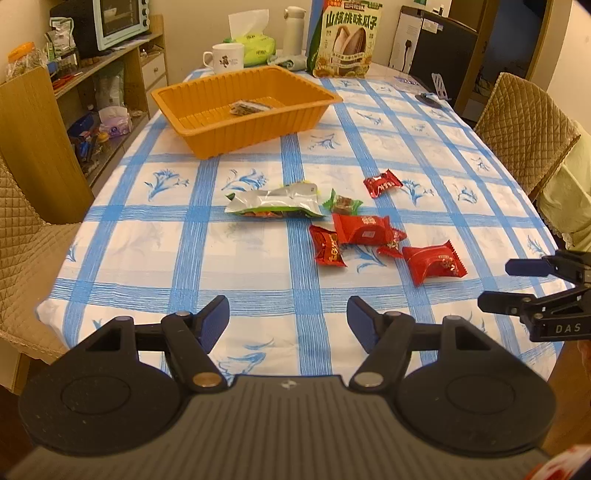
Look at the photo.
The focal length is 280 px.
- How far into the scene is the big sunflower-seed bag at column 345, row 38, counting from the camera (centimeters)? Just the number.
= 58.7
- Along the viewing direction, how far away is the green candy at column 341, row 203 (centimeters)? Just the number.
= 32.3
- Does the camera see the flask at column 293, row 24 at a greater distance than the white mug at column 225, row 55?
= yes
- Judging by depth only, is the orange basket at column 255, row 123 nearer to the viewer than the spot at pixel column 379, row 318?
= no
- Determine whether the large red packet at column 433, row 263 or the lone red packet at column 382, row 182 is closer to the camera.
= large red packet
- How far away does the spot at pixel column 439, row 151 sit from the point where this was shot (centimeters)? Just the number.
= 47.1
